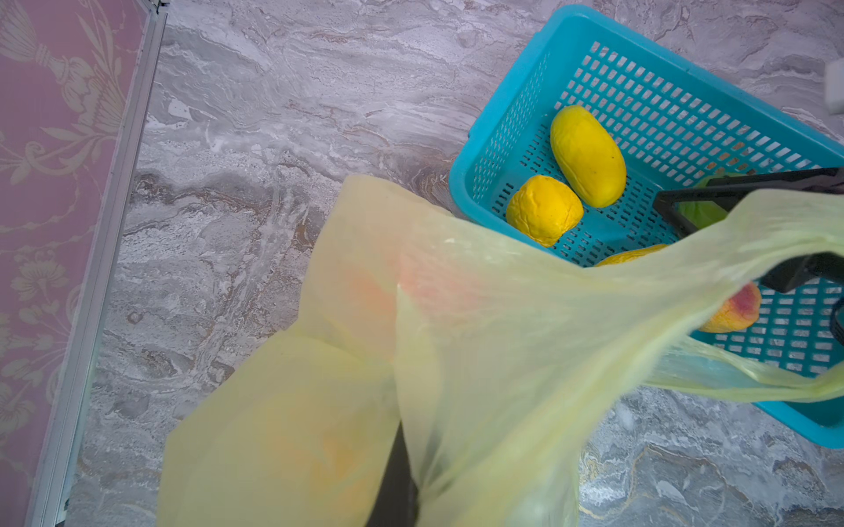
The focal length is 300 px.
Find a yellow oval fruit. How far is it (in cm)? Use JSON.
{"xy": [590, 160], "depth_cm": 32.7}
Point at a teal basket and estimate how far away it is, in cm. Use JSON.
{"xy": [687, 127], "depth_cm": 32.6}
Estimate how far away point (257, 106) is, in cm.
37.2
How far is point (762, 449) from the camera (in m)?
0.306
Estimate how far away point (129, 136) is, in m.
0.356
